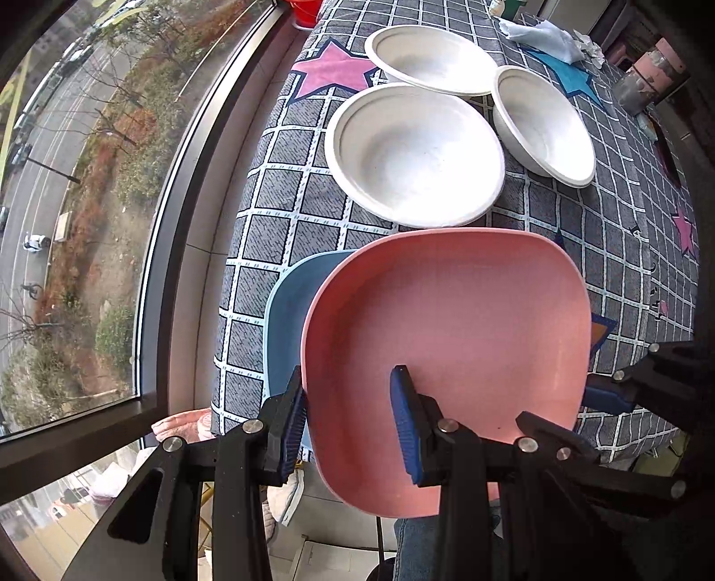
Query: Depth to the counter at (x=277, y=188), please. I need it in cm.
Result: 19.2 cm
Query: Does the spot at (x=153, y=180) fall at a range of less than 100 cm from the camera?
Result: yes
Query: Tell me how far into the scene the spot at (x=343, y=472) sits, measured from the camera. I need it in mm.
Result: 110 mm
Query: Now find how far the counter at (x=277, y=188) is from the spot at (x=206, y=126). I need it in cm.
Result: 62.4 cm
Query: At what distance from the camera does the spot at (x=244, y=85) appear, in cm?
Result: 60.9 cm
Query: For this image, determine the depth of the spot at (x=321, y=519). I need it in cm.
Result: 72.4 cm
